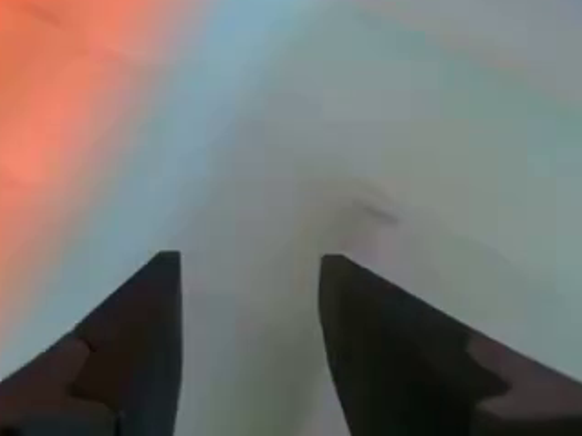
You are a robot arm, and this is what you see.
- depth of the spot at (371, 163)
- Looks like 16.6cm.
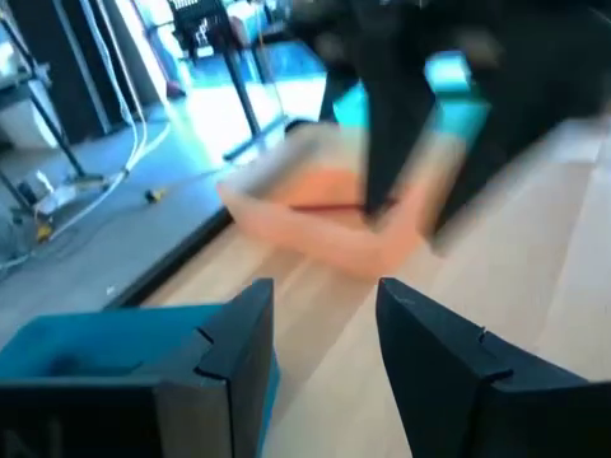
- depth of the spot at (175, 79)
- Looks like 499.3cm.
